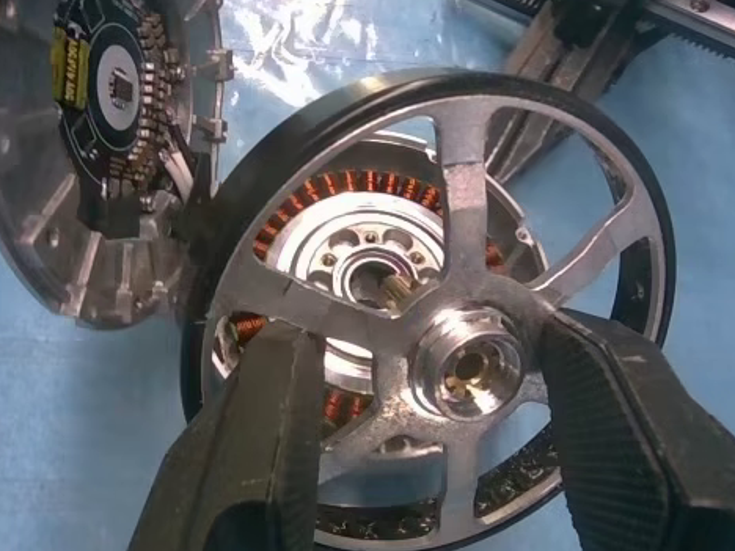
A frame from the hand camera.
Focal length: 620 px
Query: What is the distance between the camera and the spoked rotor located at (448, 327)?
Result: Around 9.4 centimetres.
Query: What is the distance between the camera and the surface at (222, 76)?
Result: Around 14.9 centimetres.
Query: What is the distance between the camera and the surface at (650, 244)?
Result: Around 11.2 centimetres.
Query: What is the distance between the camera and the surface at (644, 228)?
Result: Around 11.0 centimetres.
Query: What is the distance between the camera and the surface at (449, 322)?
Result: Around 9.5 centimetres.
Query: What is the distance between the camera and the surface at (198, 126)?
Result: Around 14.6 centimetres.
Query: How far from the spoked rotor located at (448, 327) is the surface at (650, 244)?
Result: Around 4.5 centimetres.
